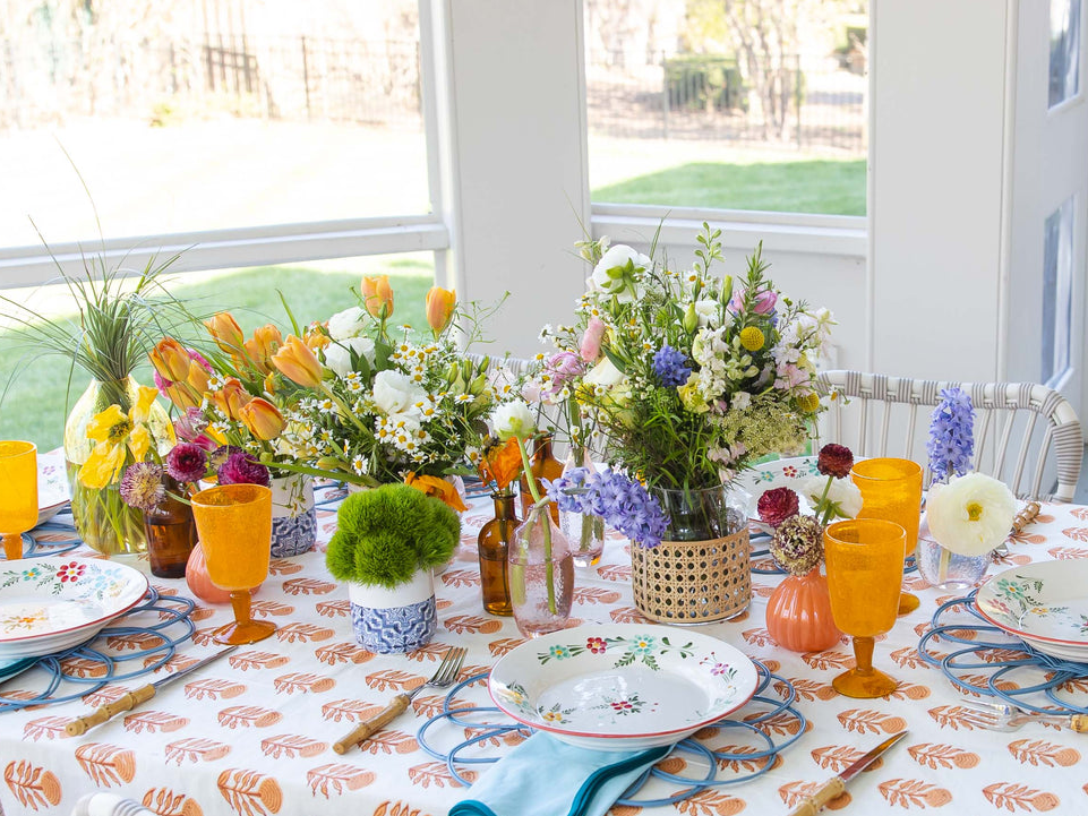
Input: What does the flower arrangement centerpiece at pixel (688, 405) measure lengthwise in m? Answer in JSON.
Output: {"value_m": 0.40}
Input: Measured side to side, is the clear glass vase at pixel (540, 575) larger than 0.14 meters? Answer in JSON.
Output: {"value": false}
Input: Can you estimate how long the woven blue charger at pixel (659, 782) is in m? Answer in JSON.
Output: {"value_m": 0.36}
Input: longest dimension the clear glass vase at pixel (540, 575)
Use m. Answer in JSON.
Output: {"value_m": 0.14}
Input: In the real world which is larger: the white plate with floral pattern at pixel (623, 684) or the amber glass goblet at pixel (865, 595)? Answer in JSON.
Output: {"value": "white plate with floral pattern"}
